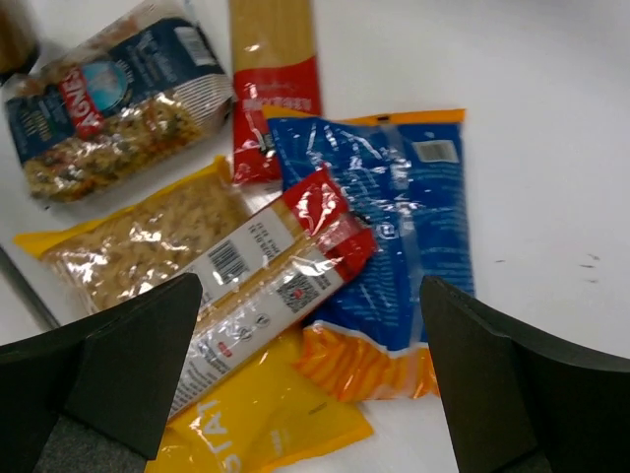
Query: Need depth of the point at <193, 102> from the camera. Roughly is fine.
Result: Around 0.33 m
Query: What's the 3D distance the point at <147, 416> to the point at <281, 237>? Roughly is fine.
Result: Around 0.18 m
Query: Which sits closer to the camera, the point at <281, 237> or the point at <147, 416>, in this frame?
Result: The point at <147, 416>
